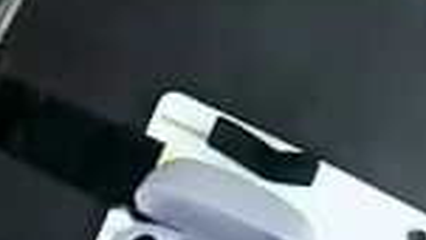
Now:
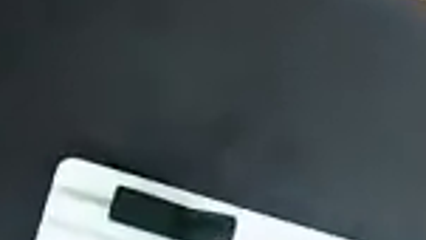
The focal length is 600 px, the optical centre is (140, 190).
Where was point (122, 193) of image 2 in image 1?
[221, 123]
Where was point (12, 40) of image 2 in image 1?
out of view
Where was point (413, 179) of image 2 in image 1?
out of view
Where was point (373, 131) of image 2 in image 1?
out of view
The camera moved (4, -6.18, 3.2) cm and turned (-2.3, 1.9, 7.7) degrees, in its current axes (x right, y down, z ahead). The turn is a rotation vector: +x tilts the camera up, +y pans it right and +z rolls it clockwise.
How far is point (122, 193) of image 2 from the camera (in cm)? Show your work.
Match in image 1: (221, 123)
Lens distortion: small
Without the rotation = (221, 123) rotated by (2.3, -1.9, -7.7) degrees = (190, 90)
Parallax in y = 90 - 193 = -103 px
Pixels from centre = 90 - 190 = -100 px
Depth = (focal length · move down - pixels from centre · move ahead) / parallax = (600 · (-6.18) - (-100) · 3.2) / (-103) = (-3708 - (-320)) / (-103) = -3388 / (-103) = 32.9 cm
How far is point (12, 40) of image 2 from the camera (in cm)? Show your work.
Match in image 1: out of view, so can't triangulate
Estimated depth ≈ 36.0 cm
